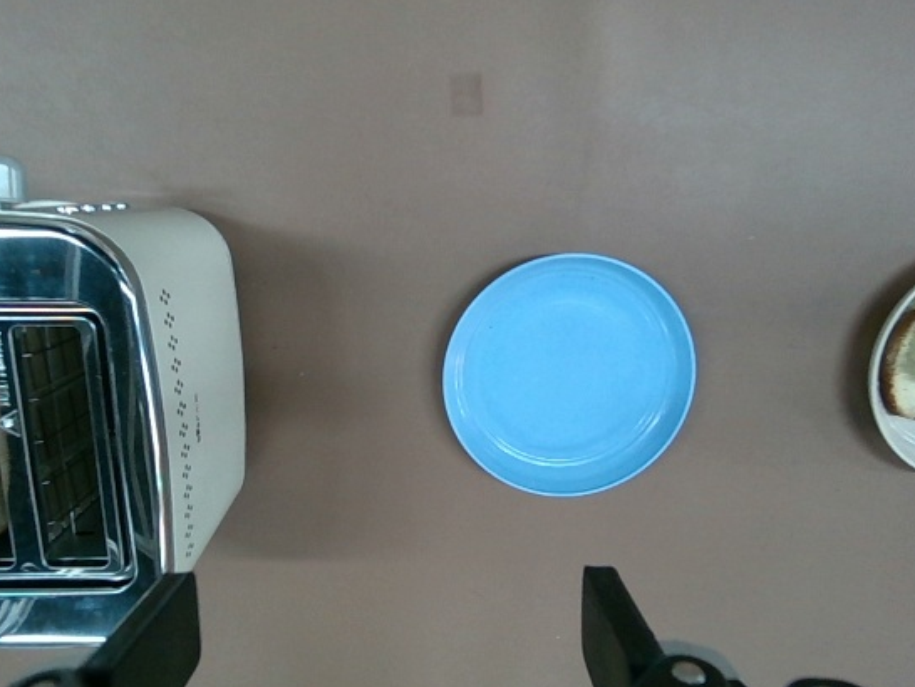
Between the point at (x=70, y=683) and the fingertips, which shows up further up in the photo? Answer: The fingertips
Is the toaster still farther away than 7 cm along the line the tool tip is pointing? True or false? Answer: True
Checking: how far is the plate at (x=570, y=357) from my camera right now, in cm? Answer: Approximately 51.9 cm
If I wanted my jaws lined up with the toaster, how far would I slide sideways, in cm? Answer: Left: 16.0 cm
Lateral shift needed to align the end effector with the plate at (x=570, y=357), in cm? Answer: Right: 11.7 cm
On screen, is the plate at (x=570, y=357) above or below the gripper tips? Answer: Above
